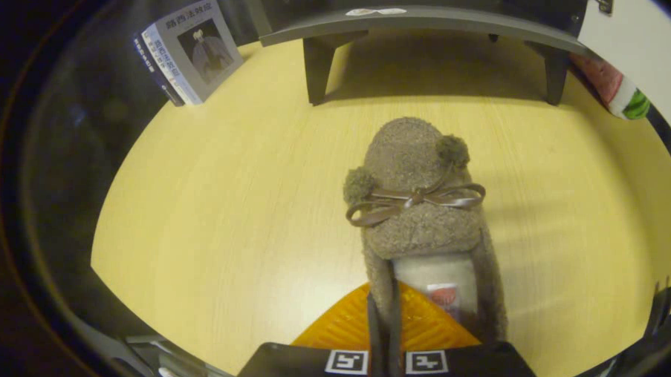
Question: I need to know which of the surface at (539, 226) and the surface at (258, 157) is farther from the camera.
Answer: surface at (258, 157)

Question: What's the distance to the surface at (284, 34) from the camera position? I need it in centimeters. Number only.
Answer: 18.2

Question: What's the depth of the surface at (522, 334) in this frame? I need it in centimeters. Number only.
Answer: 11.2

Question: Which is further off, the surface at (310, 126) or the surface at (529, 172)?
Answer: surface at (310, 126)

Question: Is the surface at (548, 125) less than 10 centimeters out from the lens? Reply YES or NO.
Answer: NO

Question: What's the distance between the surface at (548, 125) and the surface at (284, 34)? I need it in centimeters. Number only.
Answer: 31.7

